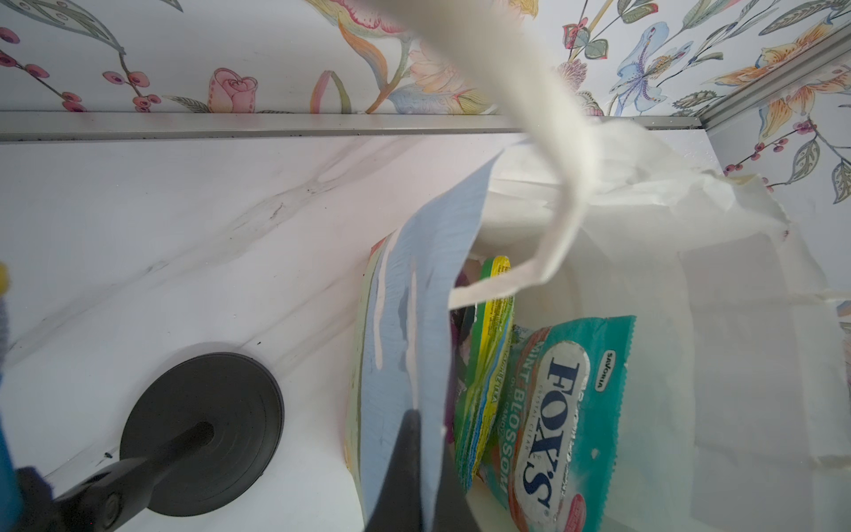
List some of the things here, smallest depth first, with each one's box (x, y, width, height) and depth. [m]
1. teal candy packet: [479, 316, 156, 216], 0.154 m
2. yellow green snack packet: [454, 256, 60, 236], 0.184 m
3. black round base: [120, 353, 164, 163], 0.258 m

